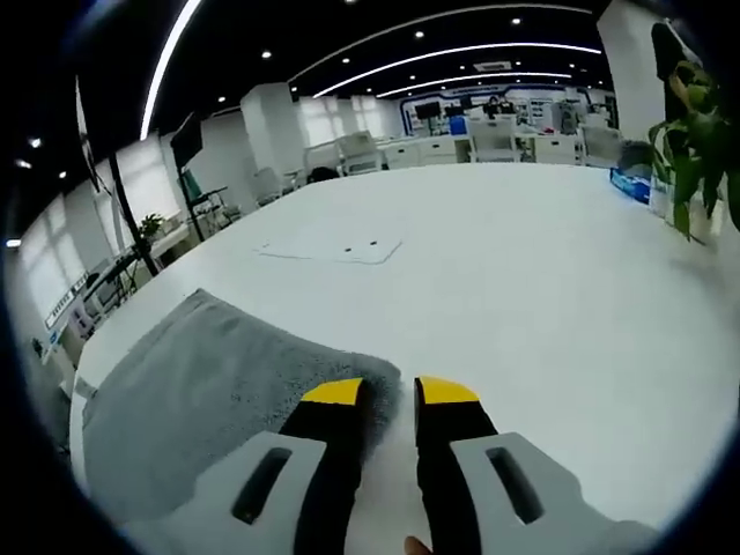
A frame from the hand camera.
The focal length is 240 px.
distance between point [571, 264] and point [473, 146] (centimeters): 237
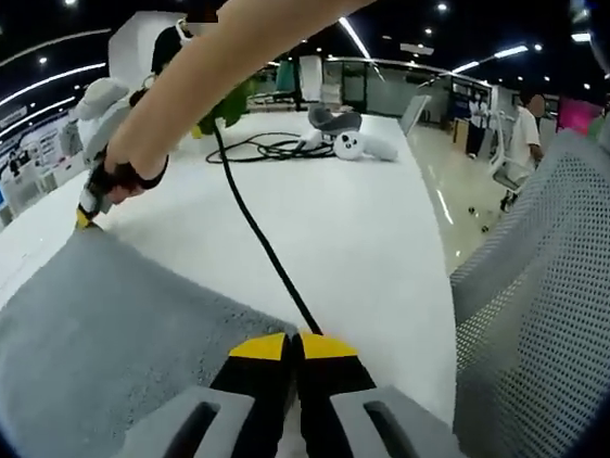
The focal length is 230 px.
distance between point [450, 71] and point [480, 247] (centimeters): 686
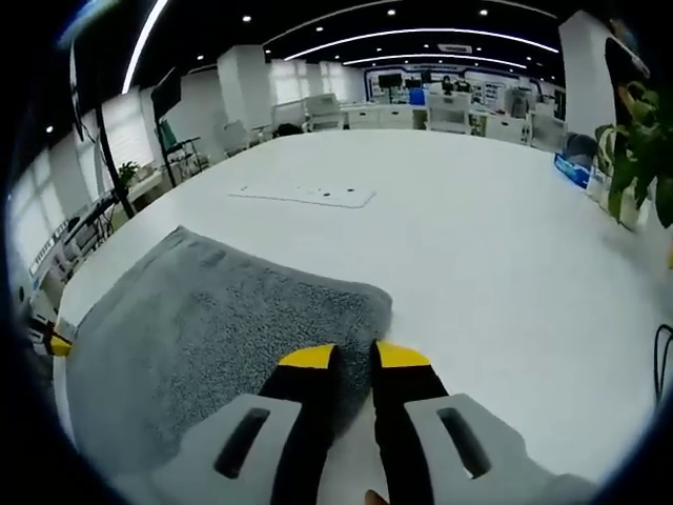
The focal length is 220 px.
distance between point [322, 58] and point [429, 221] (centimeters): 706
